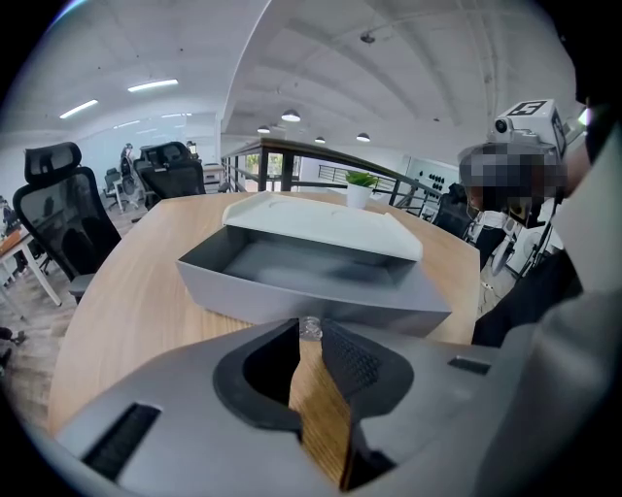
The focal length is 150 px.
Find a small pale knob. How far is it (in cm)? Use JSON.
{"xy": [309, 326], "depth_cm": 9.6}
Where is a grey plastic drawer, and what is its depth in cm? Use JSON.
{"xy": [291, 282], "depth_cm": 17.8}
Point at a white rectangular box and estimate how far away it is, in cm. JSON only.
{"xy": [320, 222], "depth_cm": 20.0}
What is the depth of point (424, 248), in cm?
37.4
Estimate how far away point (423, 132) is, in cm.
414.8
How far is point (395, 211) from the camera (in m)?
0.77
